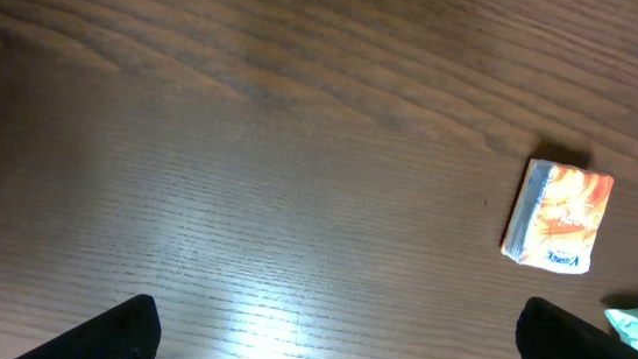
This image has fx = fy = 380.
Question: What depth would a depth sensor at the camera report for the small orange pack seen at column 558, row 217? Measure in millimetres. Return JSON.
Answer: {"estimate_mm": 249}

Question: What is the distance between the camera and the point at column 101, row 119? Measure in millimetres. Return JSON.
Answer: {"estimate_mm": 235}

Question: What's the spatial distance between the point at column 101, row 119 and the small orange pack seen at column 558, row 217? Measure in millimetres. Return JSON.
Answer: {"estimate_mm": 302}

